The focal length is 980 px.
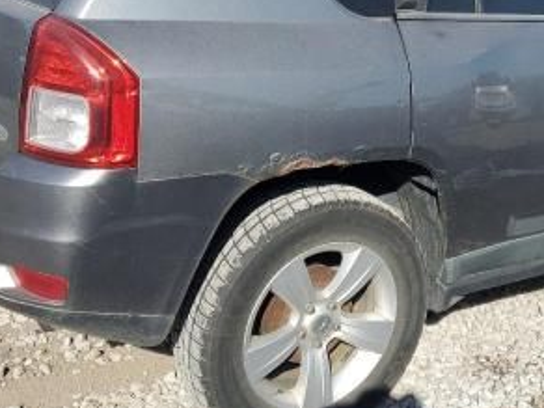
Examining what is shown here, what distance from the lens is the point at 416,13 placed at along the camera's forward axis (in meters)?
2.96

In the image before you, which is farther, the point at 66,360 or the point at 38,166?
the point at 66,360

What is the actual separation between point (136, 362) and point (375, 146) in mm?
1279

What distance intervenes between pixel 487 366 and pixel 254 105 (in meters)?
1.49

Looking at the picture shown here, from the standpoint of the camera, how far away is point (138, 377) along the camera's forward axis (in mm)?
3500

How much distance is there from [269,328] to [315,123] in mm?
674

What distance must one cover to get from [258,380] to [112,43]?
43.3 inches

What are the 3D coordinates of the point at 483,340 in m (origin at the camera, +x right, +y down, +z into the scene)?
(0.81, 0.52, 3.74)

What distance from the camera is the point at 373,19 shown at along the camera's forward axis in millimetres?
2883

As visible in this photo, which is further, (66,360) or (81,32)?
(66,360)

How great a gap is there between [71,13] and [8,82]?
0.91 feet

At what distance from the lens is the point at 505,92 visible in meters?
3.03

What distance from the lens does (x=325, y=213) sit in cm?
286

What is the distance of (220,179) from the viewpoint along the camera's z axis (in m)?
2.71

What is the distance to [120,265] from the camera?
2.70m

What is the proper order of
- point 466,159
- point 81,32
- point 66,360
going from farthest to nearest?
point 66,360
point 466,159
point 81,32

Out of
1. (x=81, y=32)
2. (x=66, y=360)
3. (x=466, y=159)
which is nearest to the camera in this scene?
(x=81, y=32)

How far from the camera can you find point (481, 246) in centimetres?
328

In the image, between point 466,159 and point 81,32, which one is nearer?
point 81,32

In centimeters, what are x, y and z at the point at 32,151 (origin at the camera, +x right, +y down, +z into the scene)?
(-63, -14, 268)

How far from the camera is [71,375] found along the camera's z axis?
138 inches

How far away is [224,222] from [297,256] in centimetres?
23

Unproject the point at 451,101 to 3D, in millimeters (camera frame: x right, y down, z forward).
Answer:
(548, -311, 2944)
